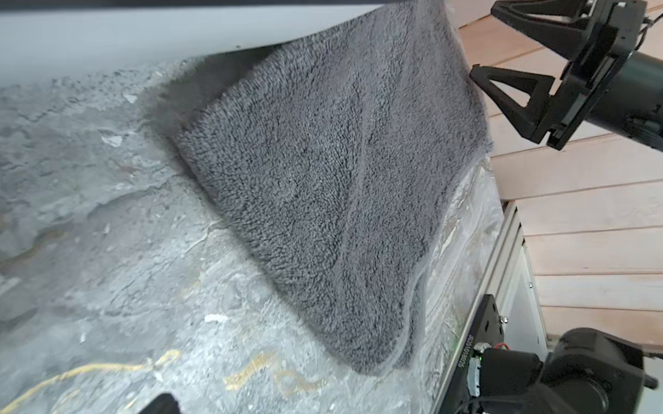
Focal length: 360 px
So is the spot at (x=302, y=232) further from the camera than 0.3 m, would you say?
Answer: nope
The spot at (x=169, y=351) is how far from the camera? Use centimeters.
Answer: 16.2 cm
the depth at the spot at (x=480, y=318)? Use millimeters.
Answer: 421 mm
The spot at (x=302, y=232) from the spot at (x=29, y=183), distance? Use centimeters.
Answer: 11.7 cm
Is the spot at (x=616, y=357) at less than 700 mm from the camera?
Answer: yep
